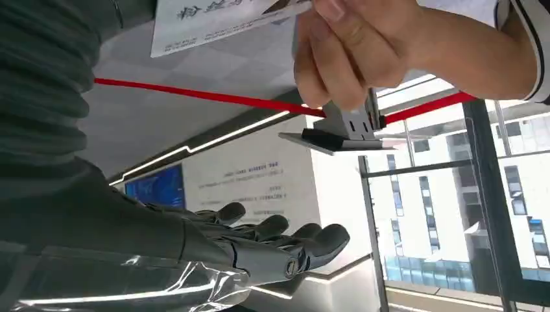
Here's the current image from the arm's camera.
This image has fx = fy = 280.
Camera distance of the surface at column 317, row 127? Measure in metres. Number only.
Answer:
1.255
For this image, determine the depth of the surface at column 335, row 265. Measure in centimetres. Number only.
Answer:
307.6
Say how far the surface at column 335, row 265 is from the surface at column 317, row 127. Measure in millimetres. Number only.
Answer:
2295
